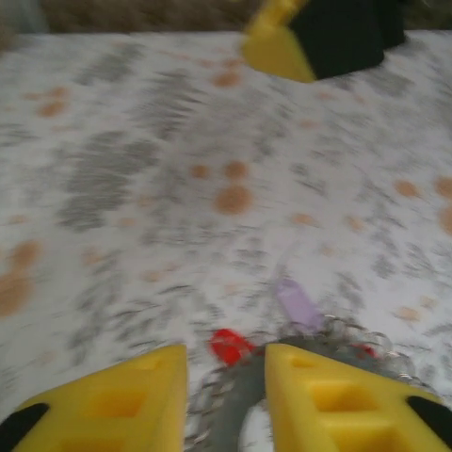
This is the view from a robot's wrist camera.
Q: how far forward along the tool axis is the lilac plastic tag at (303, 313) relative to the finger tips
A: 15.3 centimeters.
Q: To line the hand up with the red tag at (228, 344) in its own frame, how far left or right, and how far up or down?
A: Right by 0.4 centimeters / down by 12.3 centimeters.
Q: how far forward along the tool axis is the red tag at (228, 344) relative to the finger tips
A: 13.5 centimeters.
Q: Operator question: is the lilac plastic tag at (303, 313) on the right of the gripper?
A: Yes.
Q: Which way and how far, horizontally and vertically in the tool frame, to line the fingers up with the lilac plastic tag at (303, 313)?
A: Right by 6.1 centimeters / down by 10.9 centimeters.
